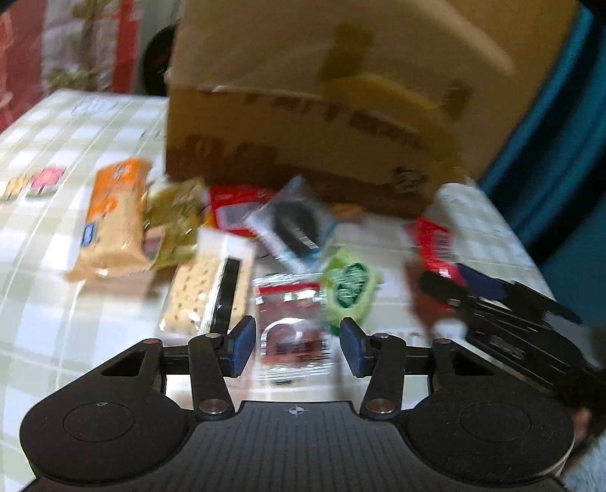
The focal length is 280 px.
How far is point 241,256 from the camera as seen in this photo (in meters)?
0.191

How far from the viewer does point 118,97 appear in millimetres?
332

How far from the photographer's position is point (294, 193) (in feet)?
0.765

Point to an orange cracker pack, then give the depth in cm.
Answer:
[114, 223], 15.7 cm

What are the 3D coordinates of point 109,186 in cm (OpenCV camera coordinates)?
(-14.6, -5.4, 17.8)

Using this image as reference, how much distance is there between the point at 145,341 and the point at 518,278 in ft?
1.586

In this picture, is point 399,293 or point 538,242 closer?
point 399,293

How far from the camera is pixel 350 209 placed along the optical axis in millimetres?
280

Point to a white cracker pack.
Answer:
(205, 288)

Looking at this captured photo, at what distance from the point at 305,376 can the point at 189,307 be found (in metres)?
0.084

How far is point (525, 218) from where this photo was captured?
51.7cm

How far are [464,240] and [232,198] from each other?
31.7 cm

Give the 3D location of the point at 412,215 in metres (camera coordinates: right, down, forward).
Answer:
(0.140, -0.049, 0.325)

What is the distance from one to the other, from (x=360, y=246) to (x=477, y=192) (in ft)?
1.437

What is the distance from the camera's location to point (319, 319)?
0.187 meters

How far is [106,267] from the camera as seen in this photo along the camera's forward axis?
14.7 cm

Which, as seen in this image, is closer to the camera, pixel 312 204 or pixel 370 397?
pixel 370 397

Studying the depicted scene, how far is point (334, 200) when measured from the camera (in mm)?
291

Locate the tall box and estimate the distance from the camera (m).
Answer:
[303, 114], 0.210 m

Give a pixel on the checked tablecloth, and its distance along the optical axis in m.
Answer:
(57, 265), 0.152 m

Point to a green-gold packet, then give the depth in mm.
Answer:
(172,223), 195 mm

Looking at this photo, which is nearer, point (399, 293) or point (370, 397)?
point (370, 397)
